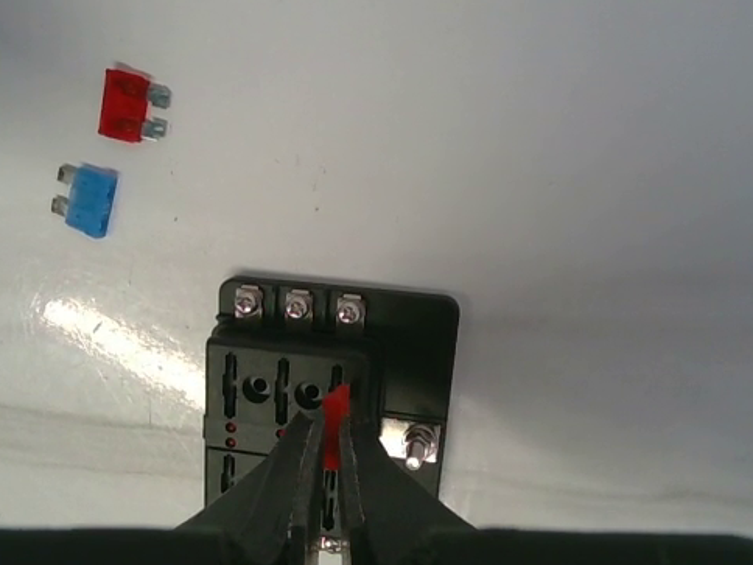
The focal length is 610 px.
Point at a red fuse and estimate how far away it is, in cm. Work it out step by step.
Position in the image: (128, 92)
Opposite edges: (131, 142), (140, 74)
Size in the image = √((140 - 131)² + (142 - 74)²) = 69 px
Physical size ≈ 1.9 cm
Distance = focal length · physical size / size in the image = 610 · 1.9 / 69 = 16.8 cm
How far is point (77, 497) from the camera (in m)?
0.22
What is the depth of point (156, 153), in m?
0.18
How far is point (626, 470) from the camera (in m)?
0.18
